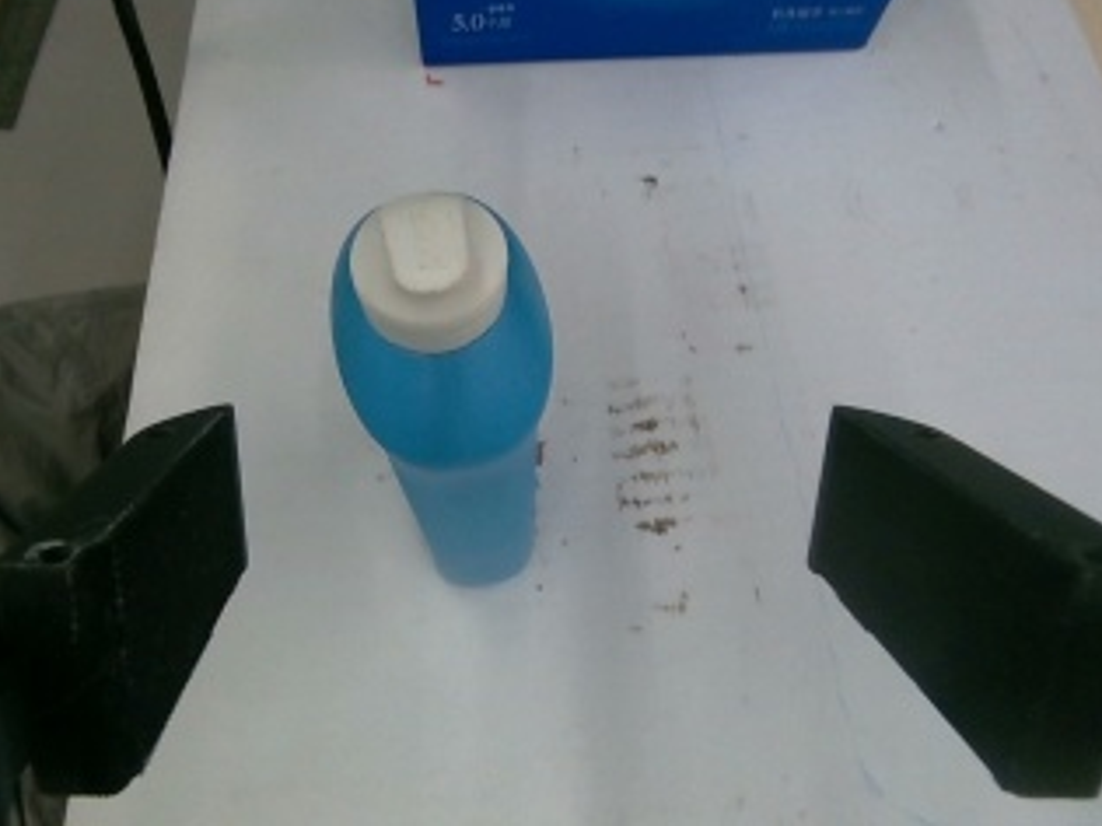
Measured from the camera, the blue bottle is 149 mm away.
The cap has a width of 31 mm.
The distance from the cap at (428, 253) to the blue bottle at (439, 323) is 14 mm.
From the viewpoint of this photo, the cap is 142 mm away.
